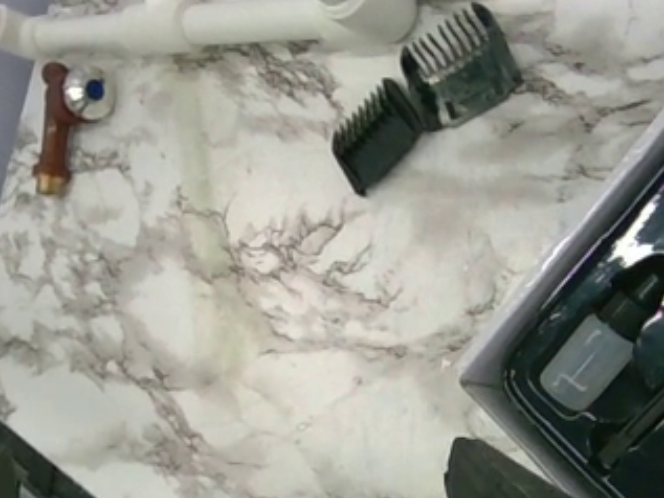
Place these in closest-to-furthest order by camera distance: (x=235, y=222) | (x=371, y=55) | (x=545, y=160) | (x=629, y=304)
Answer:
1. (x=629, y=304)
2. (x=545, y=160)
3. (x=371, y=55)
4. (x=235, y=222)

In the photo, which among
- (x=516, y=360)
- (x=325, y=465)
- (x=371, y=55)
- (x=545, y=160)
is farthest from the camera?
(x=371, y=55)

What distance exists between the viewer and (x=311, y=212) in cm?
46.5

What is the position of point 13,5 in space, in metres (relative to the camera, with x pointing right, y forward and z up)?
(-0.287, 0.746, 0.219)

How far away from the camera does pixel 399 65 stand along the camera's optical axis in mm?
446

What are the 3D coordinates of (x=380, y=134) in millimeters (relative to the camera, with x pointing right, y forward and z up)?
(23, 431, 57)

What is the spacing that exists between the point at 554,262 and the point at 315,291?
0.578 ft

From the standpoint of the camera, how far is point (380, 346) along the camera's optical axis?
1.363 feet

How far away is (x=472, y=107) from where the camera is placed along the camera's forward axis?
405 millimetres

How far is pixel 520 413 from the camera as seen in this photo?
30.2 centimetres

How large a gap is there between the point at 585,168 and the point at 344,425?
169 mm

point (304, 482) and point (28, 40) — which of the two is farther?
point (28, 40)

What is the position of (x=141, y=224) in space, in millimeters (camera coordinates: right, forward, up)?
(-132, 566, 16)

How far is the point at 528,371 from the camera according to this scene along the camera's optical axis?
11.99 inches

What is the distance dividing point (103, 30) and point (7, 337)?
260 millimetres

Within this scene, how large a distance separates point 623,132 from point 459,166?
78mm

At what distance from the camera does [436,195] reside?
1.352ft

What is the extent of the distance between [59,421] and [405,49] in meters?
0.370

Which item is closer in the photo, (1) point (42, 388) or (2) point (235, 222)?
(2) point (235, 222)

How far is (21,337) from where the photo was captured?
645 mm

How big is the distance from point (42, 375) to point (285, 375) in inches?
10.20

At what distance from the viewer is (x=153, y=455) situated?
0.512 meters
